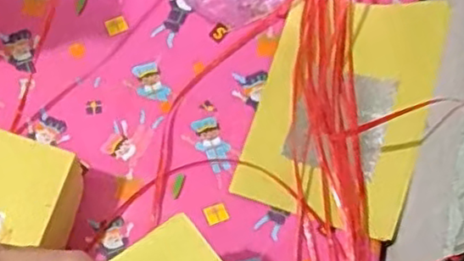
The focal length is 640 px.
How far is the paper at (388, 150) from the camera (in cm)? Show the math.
Endpoints: (442, 0), (369, 236)
Physical span ≈ 23.8 cm
Span in pixels = sqrt((442 - 369)^2 + (236 - 0)^2) = 247 px
Distance = focal length * physical span / span in pixels = 640 * 23.8 / 247 = 61.7 cm
